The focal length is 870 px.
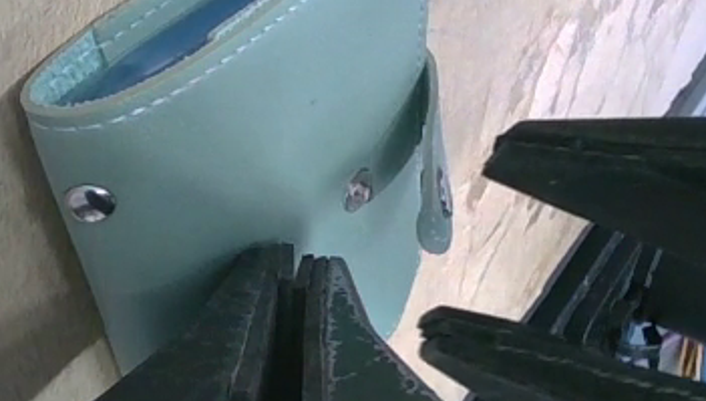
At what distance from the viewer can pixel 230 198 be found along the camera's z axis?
133 mm

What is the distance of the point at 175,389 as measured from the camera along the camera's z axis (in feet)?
0.284

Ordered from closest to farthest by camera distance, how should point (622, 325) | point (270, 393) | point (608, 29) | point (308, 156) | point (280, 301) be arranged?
point (270, 393) < point (280, 301) < point (308, 156) < point (608, 29) < point (622, 325)

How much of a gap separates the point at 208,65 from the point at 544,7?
0.566 ft

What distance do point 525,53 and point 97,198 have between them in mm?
178

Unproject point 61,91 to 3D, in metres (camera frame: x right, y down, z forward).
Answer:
(-0.039, -0.015, 0.114)

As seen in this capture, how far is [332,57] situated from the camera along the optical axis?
0.140 metres

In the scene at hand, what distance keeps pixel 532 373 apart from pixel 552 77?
0.179 meters

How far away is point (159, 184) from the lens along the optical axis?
0.389 feet

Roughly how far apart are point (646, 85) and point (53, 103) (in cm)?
35.9

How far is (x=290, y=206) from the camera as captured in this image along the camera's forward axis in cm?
14.9

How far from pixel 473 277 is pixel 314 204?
0.149 meters

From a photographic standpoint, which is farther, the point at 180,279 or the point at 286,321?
the point at 180,279

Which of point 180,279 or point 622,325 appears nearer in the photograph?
point 180,279

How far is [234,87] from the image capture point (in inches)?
4.76

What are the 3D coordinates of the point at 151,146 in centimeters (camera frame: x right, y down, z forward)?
(-2.6, -0.7, 11.4)

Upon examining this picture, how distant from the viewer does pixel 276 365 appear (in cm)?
10.1

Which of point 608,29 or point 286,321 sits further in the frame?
point 608,29

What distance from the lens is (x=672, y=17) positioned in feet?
1.377

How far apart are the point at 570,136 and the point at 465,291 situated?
6.09 inches

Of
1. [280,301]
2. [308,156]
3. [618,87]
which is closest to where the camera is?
[280,301]

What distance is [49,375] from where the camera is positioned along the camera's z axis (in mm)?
135

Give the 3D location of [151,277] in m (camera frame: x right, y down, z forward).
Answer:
(-0.030, 0.011, 0.129)
